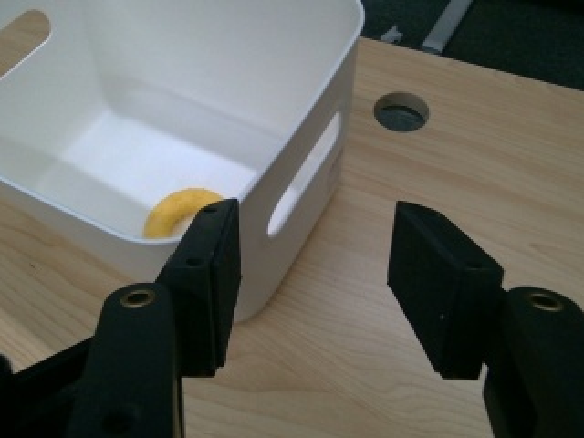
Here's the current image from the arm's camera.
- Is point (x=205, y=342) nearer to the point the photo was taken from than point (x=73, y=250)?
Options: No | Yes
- Yes
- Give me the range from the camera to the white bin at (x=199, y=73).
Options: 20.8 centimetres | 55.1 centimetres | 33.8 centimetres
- 33.8 centimetres
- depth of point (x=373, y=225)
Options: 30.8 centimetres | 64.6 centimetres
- 30.8 centimetres
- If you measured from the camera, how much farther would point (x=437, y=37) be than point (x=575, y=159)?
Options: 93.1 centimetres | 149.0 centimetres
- 93.1 centimetres
